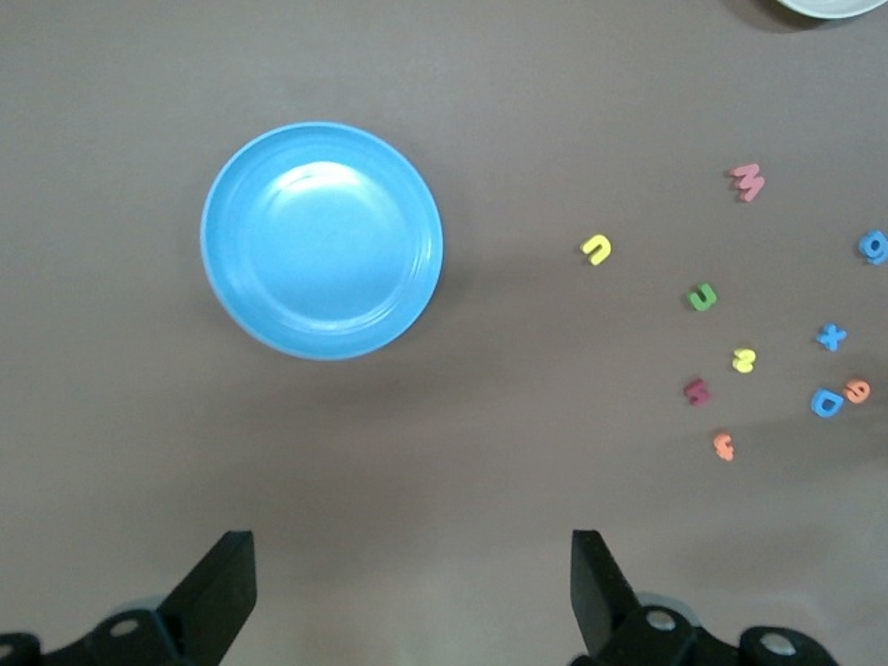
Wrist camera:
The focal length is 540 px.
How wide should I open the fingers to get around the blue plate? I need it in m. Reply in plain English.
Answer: For the blue plate, the width is 0.196 m.
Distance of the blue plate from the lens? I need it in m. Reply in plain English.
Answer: From the viewpoint of this photo, the blue plate is 0.467 m away.
